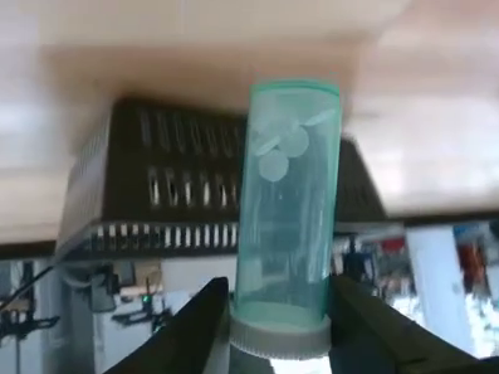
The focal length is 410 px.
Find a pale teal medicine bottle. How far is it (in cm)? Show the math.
Position in the image: (278, 309)
Edge pixels: (279, 358), (293, 79)
Apparent span = sqrt((293 - 279)^2 + (358 - 79)^2) = 279 px
True span: about 6.0 cm
Depth = focal length * true span / apparent span = 410 * 6.0 / 279 = 8.8 cm
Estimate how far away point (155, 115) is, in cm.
16.0
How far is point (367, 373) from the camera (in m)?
0.074
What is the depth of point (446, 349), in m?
0.066
